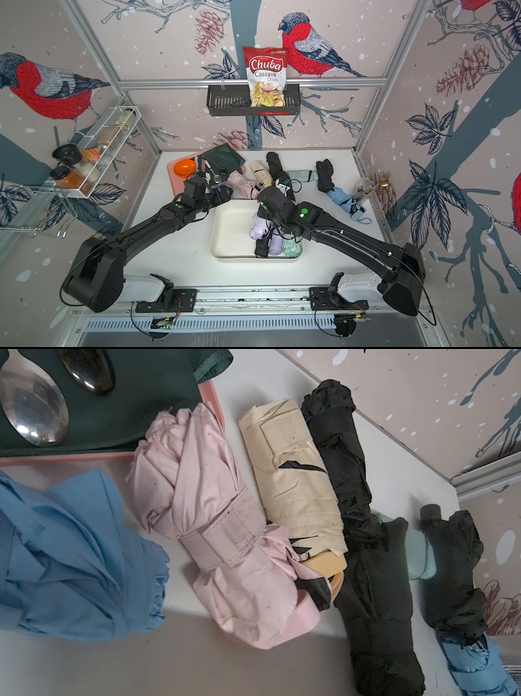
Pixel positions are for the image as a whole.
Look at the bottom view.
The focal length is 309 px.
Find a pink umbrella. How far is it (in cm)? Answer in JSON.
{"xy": [212, 524], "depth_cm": 20.6}
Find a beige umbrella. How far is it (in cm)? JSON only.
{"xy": [294, 478], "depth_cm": 28.5}
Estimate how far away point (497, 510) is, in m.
0.644
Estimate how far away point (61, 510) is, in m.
0.136
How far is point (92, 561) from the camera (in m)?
0.147
